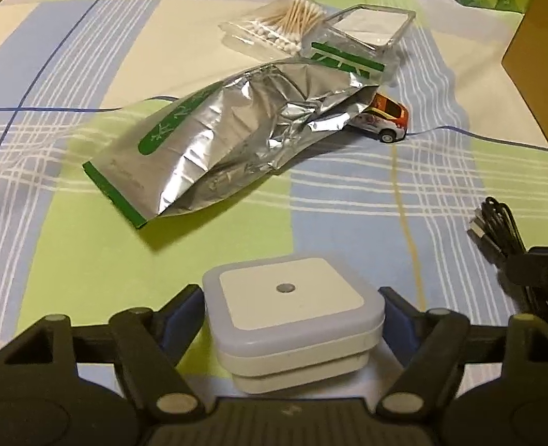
(1) Estimate the distance between the camera and point (378,350). [mm]
Solution: 180 mm
(2) distance from camera to point (261,214) (mm)?
Solution: 221 mm
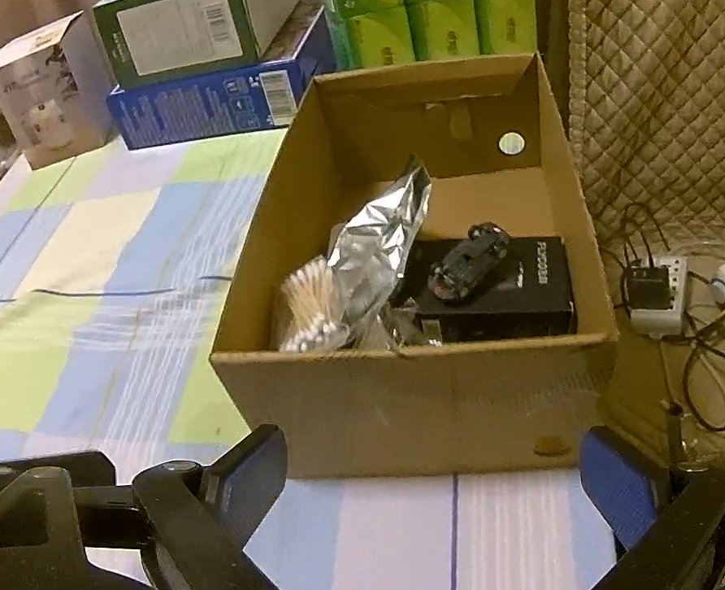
(3) Estimate the distance between the camera and point (502,425). [mm]
Solution: 334 mm
(4) distance from camera to point (426,471) (mm)?
Solution: 382 mm
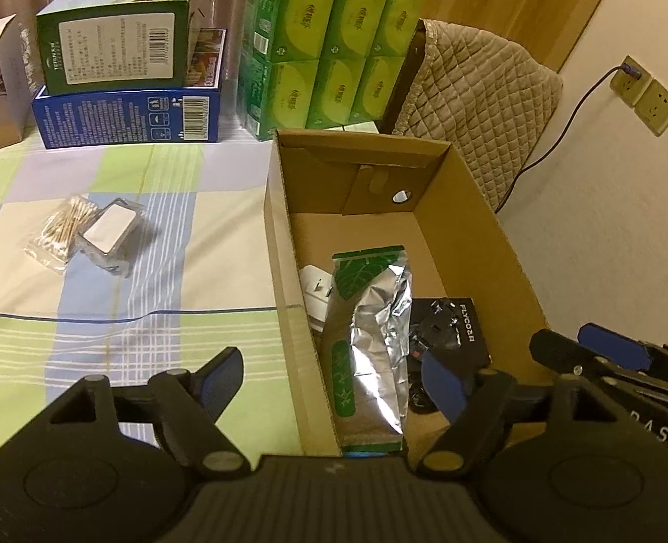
(5) Estimate the distance between the camera and point (64,374). [mm]
Solution: 293 mm
(6) distance from camera to point (415,539) (mm)?
Solution: 43 mm
